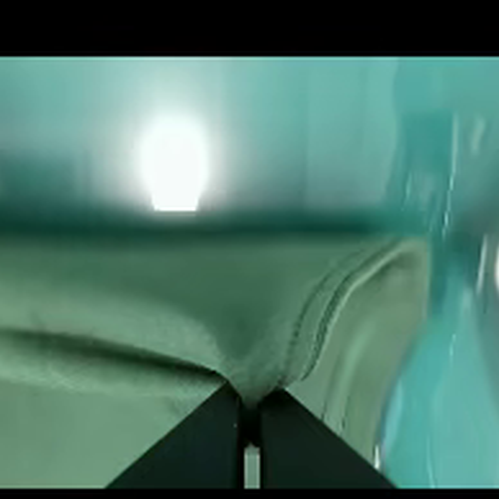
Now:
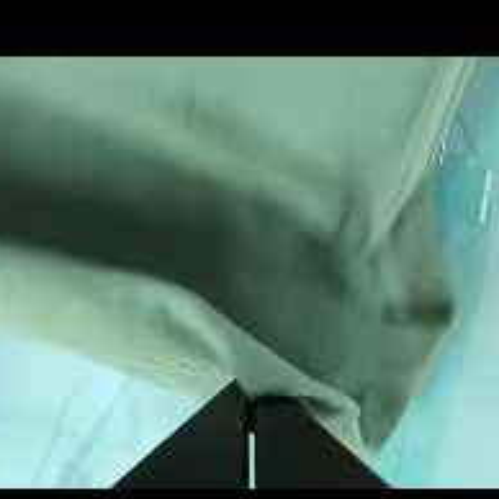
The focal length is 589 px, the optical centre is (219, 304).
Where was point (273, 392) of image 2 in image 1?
on the gripper
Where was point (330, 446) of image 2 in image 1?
on the gripper
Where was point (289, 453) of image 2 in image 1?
on the gripper
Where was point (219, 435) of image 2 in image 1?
on the gripper
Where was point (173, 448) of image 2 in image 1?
on the gripper
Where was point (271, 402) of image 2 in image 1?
on the gripper
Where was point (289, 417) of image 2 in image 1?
on the gripper
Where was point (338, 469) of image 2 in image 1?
on the gripper
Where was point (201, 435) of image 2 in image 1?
on the gripper
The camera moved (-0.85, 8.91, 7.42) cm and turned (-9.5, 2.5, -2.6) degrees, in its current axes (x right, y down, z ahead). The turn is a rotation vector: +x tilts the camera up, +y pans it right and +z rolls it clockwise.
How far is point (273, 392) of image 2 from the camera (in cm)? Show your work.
Match in image 1: it moves with the camera, so can't triangulate
Depth ≈ 15.5 cm
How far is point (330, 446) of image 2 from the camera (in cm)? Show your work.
Match in image 1: it moves with the camera, so can't triangulate
Depth ≈ 12.1 cm
